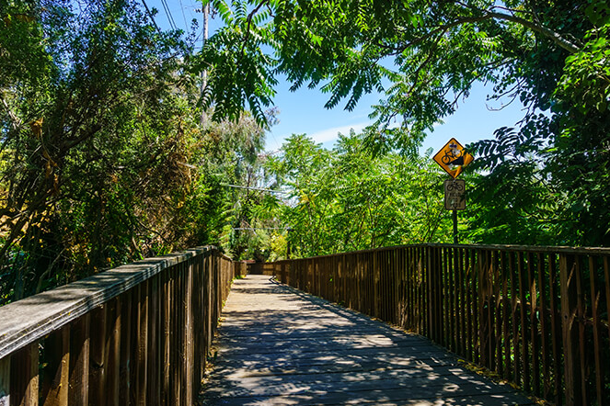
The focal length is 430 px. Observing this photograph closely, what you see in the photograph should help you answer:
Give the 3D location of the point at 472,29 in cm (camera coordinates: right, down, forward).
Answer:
(229, -237, 592)

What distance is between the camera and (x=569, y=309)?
2.85m

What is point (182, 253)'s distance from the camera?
3031 millimetres

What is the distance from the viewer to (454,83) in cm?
647

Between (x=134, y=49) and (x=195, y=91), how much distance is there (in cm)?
256

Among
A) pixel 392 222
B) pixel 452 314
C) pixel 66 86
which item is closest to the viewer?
pixel 452 314

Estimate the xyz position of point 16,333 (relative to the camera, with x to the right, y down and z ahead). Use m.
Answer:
(-0.53, 0.24, 0.78)

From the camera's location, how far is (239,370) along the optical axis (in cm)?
373

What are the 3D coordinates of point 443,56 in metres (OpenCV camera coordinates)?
(2.01, -2.12, 6.25)

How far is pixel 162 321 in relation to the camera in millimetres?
2165

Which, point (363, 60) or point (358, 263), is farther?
point (358, 263)

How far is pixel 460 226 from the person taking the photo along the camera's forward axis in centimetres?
908

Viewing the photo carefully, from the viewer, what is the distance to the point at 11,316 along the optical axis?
2.88ft

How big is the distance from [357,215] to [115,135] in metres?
6.82

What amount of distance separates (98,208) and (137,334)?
5279 millimetres

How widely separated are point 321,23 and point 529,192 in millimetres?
2822

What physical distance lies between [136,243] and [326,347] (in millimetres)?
4856

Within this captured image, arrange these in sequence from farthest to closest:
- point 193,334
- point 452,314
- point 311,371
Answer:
point 452,314
point 311,371
point 193,334

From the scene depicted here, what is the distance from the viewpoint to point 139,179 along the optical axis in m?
6.91

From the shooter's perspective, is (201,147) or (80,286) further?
(201,147)

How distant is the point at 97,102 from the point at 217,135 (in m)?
4.60

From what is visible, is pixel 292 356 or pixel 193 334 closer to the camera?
pixel 193 334

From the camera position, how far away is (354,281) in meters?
7.97
